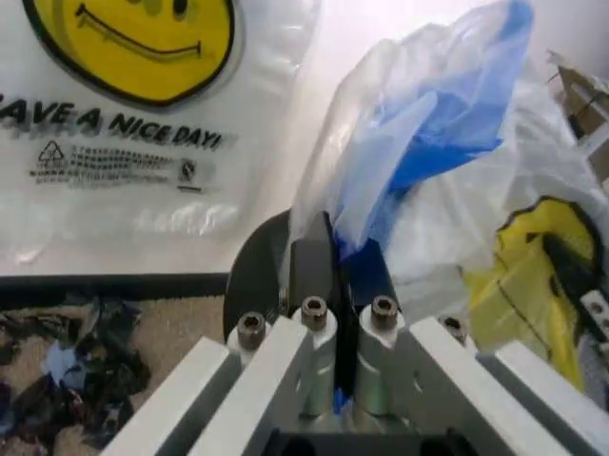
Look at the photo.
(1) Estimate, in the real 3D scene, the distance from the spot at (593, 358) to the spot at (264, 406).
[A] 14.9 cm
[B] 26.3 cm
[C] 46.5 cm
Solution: [B]
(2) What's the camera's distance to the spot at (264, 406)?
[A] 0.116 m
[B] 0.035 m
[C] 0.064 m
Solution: [C]
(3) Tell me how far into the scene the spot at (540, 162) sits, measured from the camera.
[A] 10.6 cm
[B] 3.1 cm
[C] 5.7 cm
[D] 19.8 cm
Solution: [D]
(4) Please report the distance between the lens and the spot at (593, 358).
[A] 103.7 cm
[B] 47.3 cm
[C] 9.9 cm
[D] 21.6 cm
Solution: [D]
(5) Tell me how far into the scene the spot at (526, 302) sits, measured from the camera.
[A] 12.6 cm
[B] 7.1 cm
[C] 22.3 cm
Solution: [C]
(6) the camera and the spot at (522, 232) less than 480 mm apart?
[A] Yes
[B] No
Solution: [A]
